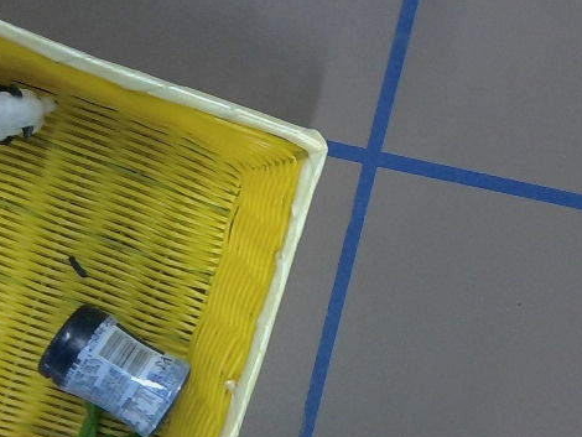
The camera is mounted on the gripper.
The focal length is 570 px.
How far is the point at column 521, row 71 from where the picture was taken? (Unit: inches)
14.7 inches.

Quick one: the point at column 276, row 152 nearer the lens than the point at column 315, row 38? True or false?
True.

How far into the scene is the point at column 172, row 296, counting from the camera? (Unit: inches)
14.4 inches.

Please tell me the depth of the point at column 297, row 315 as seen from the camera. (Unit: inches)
15.1 inches.

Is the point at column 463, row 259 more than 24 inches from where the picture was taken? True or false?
False.

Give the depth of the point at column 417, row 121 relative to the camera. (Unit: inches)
14.7 inches.

